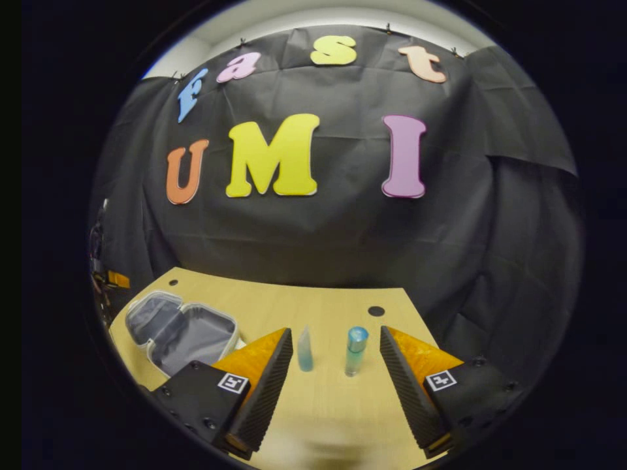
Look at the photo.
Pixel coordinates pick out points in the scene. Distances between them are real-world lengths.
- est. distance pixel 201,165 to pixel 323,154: 55 cm
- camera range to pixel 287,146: 67 cm
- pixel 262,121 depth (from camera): 68 cm
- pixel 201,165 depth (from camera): 77 cm
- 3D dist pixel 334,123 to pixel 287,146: 19 cm
